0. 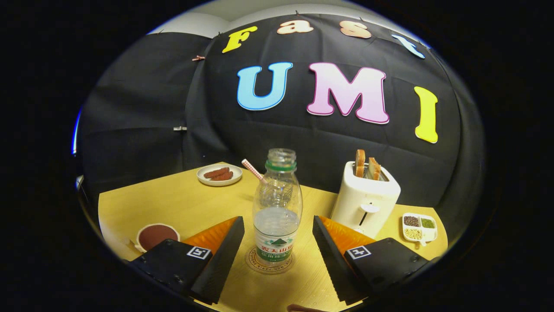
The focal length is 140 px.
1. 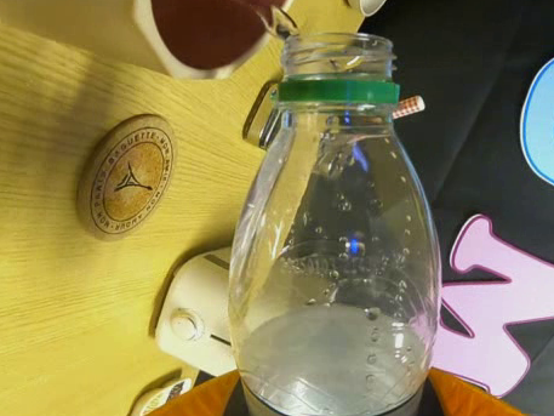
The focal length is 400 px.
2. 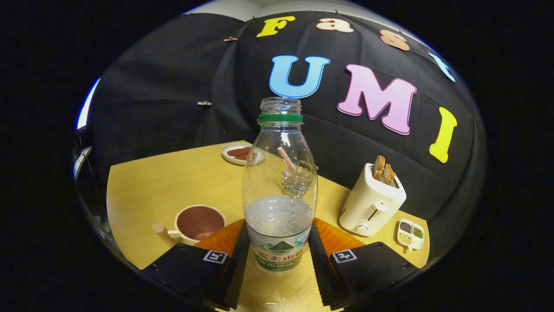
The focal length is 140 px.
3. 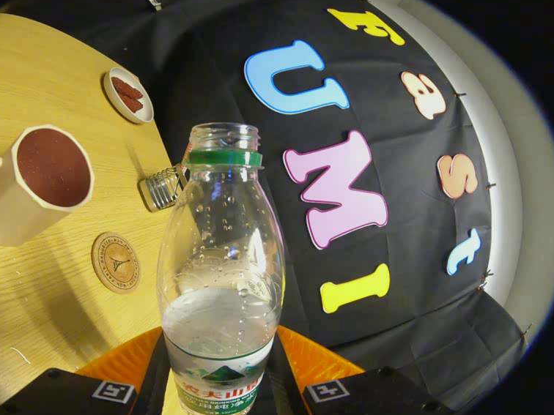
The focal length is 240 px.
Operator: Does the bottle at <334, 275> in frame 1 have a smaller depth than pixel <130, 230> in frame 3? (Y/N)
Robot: Y.
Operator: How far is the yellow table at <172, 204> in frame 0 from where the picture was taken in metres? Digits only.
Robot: 0.324
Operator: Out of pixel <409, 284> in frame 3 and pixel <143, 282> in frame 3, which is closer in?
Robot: pixel <143, 282> in frame 3
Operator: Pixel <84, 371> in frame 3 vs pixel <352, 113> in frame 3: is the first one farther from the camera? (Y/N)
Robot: N.
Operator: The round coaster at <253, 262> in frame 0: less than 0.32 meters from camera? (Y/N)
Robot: Y.
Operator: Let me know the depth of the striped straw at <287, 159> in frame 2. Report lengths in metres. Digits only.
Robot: 0.089
